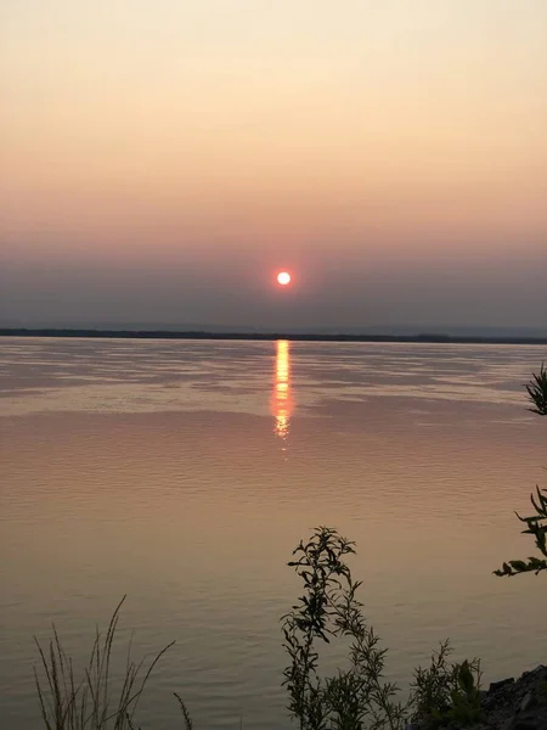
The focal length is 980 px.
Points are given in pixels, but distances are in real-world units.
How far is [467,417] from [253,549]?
3161 cm

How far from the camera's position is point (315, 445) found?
36.5 meters

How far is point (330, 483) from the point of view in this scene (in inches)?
1054

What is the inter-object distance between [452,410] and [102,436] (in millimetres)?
22091

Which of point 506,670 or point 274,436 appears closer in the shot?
point 506,670

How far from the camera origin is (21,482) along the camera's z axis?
1027 inches

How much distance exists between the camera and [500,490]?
25750mm

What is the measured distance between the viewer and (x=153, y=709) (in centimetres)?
1133

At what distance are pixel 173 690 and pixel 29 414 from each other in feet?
120

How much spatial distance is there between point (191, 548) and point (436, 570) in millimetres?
4601

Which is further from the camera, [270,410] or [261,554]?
[270,410]

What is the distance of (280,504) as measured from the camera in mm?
23266

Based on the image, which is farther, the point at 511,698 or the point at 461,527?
the point at 461,527

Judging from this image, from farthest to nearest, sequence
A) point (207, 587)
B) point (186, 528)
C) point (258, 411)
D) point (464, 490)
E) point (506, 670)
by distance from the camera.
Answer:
point (258, 411), point (464, 490), point (186, 528), point (207, 587), point (506, 670)

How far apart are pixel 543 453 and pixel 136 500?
17.3 meters

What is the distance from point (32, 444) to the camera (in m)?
34.9

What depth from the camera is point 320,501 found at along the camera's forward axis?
77.4 ft

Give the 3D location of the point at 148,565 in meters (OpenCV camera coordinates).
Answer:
(-2.16, 3.47, 17.05)

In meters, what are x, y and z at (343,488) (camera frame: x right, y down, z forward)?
(1.83, 3.24, 25.77)

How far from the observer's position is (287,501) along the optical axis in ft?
77.5

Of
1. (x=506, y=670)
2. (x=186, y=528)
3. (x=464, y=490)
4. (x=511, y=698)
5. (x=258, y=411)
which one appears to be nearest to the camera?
(x=511, y=698)

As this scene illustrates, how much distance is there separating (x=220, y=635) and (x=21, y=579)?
4.39 meters

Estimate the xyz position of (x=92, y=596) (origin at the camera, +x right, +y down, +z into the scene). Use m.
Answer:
(-2.79, 3.57, 15.16)
